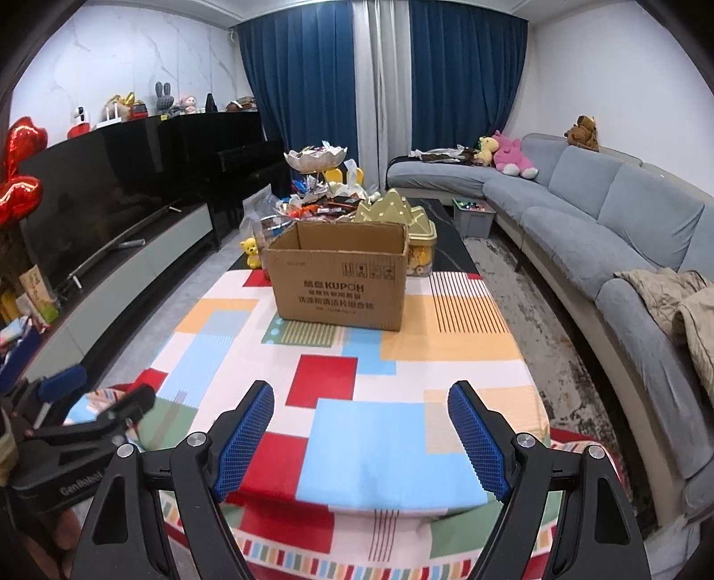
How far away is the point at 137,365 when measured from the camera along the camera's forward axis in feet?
3.134

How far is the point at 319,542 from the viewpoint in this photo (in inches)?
9.35

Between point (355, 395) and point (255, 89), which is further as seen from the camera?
point (255, 89)

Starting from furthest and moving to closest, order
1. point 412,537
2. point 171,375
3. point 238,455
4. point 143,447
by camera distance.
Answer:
point 171,375 > point 143,447 > point 412,537 > point 238,455

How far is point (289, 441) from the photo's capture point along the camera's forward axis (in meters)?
0.324

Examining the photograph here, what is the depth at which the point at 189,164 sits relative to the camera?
1.486 metres

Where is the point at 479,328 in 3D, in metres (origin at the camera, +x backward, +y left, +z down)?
(-0.486, -0.224, 0.040)

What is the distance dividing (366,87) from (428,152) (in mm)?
965

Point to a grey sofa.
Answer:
(602,232)

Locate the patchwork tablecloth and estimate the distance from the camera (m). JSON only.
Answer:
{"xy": [357, 379], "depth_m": 0.408}

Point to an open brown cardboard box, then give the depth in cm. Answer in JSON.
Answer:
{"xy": [338, 285], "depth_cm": 45.0}

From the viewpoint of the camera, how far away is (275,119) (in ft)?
7.638

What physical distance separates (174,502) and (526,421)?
512 millimetres

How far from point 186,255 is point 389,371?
5.436 feet

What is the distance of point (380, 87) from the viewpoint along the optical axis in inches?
80.50

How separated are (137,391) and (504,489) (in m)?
0.191

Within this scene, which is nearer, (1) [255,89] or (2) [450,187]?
(2) [450,187]

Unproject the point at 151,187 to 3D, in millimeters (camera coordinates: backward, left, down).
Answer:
(-1366, 1453, -837)

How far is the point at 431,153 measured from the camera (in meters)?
2.051

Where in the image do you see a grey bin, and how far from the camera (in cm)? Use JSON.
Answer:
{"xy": [472, 217], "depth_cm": 170.2}

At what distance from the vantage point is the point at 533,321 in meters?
1.072

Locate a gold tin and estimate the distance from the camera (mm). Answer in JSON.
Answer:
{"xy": [418, 222], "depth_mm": 580}

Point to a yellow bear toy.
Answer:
(250, 251)
